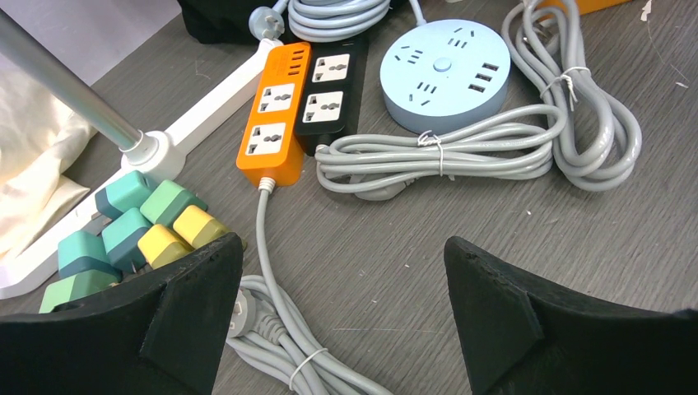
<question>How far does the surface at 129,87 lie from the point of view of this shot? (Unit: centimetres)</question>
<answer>approximately 48 centimetres</answer>
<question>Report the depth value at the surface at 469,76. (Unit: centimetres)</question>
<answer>approximately 29 centimetres</answer>
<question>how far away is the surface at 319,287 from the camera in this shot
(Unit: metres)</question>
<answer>approximately 0.27 metres</answer>
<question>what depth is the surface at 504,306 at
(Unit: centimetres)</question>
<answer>approximately 9 centimetres</answer>
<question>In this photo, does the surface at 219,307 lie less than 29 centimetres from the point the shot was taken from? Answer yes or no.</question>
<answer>yes</answer>
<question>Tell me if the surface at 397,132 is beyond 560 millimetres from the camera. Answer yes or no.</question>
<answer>no</answer>
